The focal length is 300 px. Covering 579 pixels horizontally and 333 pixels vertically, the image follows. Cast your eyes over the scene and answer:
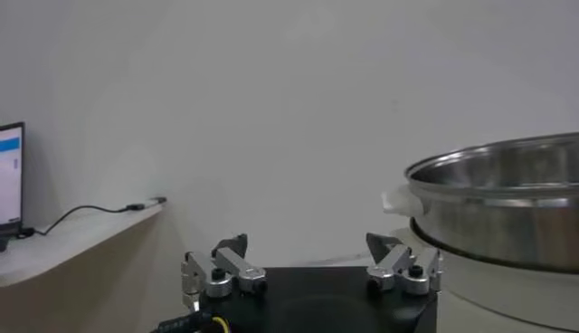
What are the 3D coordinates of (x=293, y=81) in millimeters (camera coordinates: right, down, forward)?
(3, -187, 638)

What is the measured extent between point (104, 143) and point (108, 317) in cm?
43.7

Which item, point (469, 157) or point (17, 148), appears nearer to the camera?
point (469, 157)

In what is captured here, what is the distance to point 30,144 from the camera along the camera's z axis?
0.708 m

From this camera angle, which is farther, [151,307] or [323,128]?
[151,307]

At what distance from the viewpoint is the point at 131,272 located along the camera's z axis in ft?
2.374

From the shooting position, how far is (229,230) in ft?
2.259

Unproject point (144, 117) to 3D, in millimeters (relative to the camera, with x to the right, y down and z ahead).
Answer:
(-339, -119, 677)

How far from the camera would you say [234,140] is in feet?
2.178

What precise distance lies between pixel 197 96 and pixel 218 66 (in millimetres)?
80

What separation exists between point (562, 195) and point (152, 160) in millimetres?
705

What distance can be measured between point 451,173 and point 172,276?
0.648 metres

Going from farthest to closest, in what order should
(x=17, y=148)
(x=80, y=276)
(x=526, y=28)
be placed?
1. (x=80, y=276)
2. (x=17, y=148)
3. (x=526, y=28)

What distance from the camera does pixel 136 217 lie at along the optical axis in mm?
583

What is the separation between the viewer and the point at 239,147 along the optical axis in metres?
0.665

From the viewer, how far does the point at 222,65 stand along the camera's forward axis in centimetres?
64.8

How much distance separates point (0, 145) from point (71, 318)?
17.83 inches

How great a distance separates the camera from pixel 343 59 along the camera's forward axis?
0.623m

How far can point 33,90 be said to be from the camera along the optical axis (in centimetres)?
69.1

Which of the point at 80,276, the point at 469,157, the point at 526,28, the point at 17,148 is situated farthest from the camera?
the point at 80,276

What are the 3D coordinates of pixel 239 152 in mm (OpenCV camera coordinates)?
(-119, -38, 666)

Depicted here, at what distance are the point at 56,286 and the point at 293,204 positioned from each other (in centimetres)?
64.3

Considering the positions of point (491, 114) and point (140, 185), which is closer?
point (491, 114)
